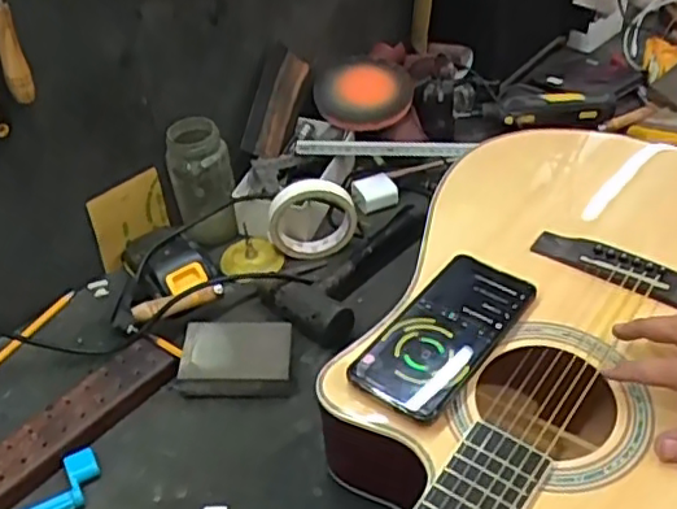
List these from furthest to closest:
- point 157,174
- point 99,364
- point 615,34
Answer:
point 615,34 → point 157,174 → point 99,364

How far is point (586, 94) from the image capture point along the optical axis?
0.974 meters

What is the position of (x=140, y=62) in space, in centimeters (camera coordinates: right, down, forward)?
(-20.3, -19.6, 74.2)

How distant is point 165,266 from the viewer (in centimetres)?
75.4

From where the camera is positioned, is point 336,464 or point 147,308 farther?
point 147,308

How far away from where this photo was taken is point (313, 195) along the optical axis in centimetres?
77.0

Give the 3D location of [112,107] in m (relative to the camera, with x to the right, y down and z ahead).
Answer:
(-0.233, -0.151, 0.744)

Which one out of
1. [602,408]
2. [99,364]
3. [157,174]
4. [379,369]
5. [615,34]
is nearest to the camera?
[379,369]

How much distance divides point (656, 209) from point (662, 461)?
0.282 metres

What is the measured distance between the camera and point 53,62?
2.247ft

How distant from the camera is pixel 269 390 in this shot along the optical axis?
2.209ft

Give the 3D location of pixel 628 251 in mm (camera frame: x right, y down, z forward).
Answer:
(244, -3, 610)

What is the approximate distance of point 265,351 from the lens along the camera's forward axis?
674 millimetres

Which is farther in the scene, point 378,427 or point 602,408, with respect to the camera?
point 602,408

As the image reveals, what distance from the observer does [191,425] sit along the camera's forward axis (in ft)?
2.144

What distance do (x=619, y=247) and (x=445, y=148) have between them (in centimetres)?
32.4

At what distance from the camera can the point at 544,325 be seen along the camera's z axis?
0.559 meters

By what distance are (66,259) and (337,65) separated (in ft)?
1.386

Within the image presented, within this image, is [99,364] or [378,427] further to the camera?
[99,364]

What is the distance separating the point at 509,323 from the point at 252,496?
9.95 inches

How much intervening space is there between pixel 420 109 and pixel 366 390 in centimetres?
52.5

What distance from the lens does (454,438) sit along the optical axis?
0.494m

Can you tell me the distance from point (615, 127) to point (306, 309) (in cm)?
54.4
